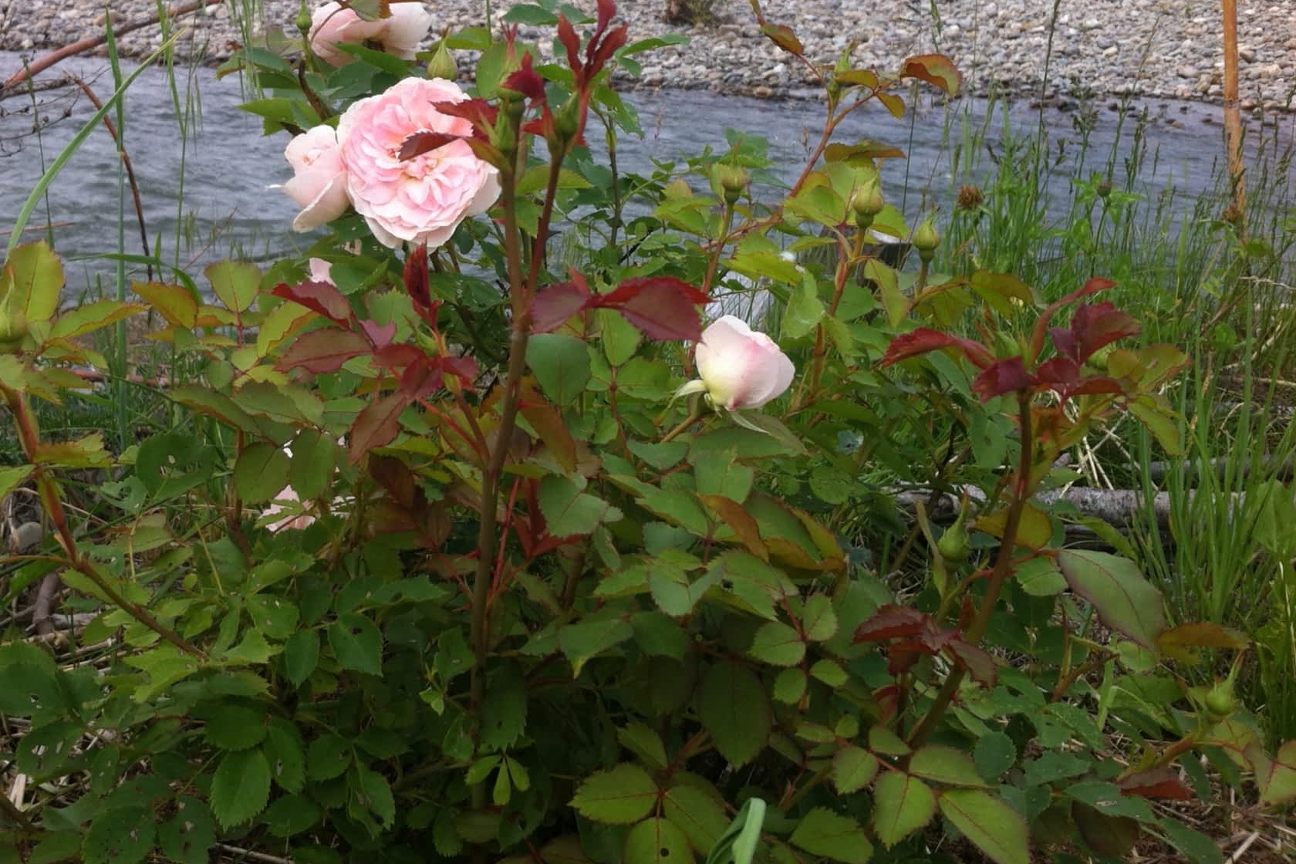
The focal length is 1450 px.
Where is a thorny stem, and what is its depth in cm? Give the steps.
Position in the image: (508, 416)
Opposite edges: (475, 800), (551, 151)
Apparent size = sqrt((551 - 475)^2 + (800 - 151)^2) = 653 px
Real size ≈ 32.4 cm
Depth = focal length * real size / apparent size = 1450 * 32.4 / 653 = 71.9 cm
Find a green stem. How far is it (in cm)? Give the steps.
Position in the image: (996, 575)
Opposite edges: (914, 748), (1031, 394)
Apparent size = sqrt((1031 - 914)^2 + (748 - 394)^2) = 373 px
Real size ≈ 19.8 cm
Depth = focal length * real size / apparent size = 1450 * 19.8 / 373 = 77.0 cm
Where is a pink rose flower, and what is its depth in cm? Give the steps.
Position in the image: (416, 180)
Opposite edges: (380, 94), (445, 241)
Apparent size = sqrt((445 - 380)^2 + (241 - 94)^2) = 161 px
Real size ≈ 9.2 cm
Depth = focal length * real size / apparent size = 1450 * 9.2 / 161 = 82.9 cm
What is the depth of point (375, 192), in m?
0.83
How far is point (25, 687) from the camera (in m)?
0.81
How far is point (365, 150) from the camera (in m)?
0.84
